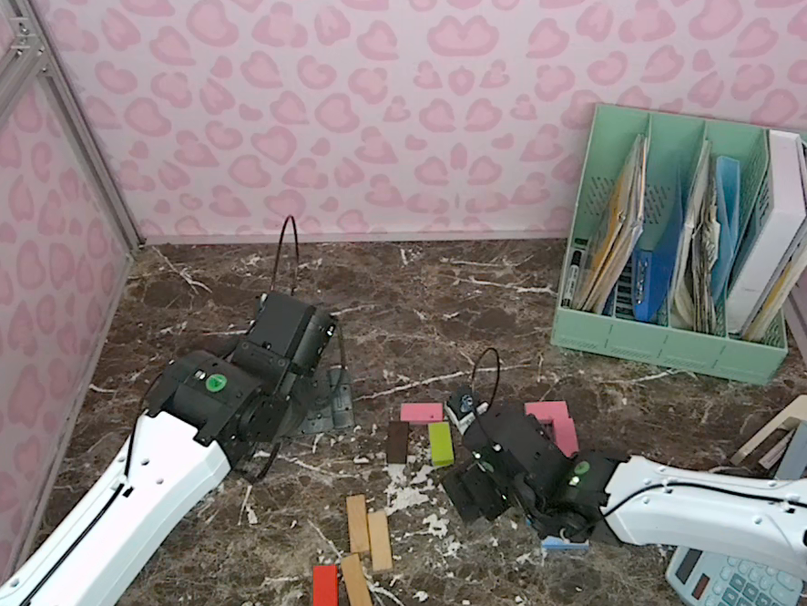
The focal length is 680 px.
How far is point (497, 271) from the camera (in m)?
1.19
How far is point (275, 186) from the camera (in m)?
1.19
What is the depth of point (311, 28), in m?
0.98
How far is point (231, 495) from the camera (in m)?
0.93
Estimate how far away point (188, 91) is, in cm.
105.5
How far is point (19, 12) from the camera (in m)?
0.91
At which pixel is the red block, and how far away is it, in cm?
(325, 580), 85.3 cm
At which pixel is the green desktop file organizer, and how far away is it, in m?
(688, 241), 0.932 m
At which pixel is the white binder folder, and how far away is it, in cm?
(792, 230), 90.6 cm
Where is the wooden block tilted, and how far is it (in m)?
(378, 526), 0.894 m
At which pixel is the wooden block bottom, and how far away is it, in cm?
(360, 596), 83.2 cm
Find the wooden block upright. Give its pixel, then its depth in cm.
(356, 508), 90.6 cm
